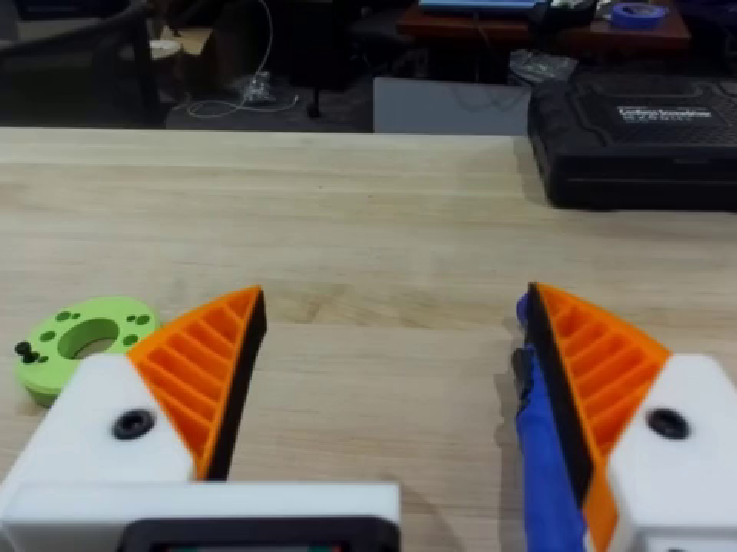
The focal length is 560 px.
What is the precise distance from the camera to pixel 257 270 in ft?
1.51

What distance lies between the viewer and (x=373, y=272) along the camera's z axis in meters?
0.45

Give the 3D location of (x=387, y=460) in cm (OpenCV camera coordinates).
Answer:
(1.1, 10.5, 32.1)

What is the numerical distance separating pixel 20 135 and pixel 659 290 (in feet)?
2.32

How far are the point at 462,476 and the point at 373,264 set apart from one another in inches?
7.72

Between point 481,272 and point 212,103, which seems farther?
point 212,103

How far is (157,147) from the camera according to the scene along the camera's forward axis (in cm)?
63.8

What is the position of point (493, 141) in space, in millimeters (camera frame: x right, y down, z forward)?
(139, -150, 619)

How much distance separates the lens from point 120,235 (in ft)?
1.66

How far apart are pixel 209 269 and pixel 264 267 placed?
45mm

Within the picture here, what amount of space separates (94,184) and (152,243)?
13.7cm

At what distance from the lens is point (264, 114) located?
2.83 metres

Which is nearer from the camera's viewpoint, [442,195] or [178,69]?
[442,195]

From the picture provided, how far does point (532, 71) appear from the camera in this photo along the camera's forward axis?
136.8 centimetres

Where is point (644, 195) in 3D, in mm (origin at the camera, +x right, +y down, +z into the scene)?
(246, -72, 492)

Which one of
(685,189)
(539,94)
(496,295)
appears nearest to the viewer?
(496,295)

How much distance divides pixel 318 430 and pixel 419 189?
0.28 m

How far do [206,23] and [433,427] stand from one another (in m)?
3.21

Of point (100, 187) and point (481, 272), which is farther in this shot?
point (100, 187)

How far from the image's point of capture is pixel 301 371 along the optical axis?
37.5cm

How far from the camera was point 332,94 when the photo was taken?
9.853ft

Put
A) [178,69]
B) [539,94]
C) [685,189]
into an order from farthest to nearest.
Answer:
[178,69] > [539,94] > [685,189]

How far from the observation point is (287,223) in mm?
511
